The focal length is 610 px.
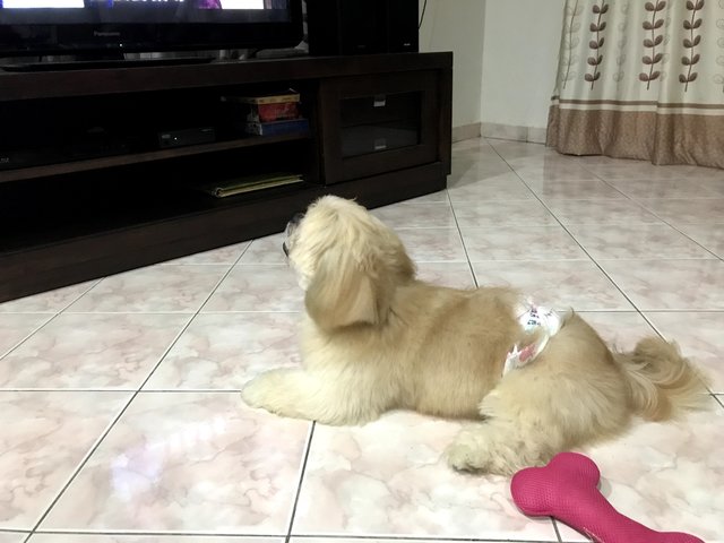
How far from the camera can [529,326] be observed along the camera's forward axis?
3.56 ft

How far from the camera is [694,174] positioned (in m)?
3.09

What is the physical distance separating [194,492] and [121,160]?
1254mm

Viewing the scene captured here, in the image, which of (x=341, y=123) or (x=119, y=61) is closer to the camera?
(x=119, y=61)

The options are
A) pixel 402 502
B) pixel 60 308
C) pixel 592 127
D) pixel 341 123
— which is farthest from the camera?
pixel 592 127

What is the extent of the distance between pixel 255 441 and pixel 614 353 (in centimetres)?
74

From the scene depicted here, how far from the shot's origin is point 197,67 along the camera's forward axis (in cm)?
195

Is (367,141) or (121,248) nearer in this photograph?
(121,248)

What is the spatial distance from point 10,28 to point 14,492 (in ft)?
4.70

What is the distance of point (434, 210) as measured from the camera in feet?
8.46

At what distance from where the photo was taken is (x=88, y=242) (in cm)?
191

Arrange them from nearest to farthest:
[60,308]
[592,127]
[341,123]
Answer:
[60,308], [341,123], [592,127]

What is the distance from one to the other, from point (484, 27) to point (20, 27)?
9.94ft

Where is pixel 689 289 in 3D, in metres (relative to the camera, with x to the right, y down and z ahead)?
(0.93, 0.05, 1.74)

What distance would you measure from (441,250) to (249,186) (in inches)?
31.5

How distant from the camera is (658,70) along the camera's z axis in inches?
130

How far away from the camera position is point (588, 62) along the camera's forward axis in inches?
138

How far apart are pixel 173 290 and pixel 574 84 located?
2.75 meters

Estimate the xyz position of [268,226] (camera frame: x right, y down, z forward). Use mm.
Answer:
(-354, -170, 2324)

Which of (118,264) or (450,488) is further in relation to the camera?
(118,264)

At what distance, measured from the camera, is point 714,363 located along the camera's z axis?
1.34m

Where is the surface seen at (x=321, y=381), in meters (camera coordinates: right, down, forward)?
(-0.08, 0.21, 1.16)

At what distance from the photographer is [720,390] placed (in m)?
1.24
